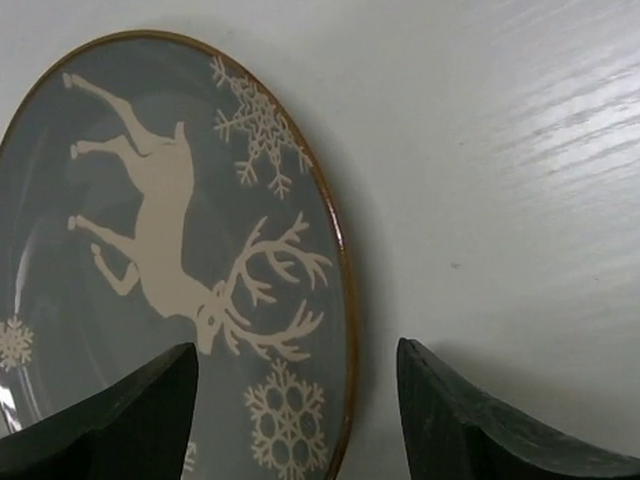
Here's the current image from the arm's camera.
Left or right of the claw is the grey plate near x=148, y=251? left
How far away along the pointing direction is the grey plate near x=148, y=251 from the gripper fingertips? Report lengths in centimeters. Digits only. 7.3
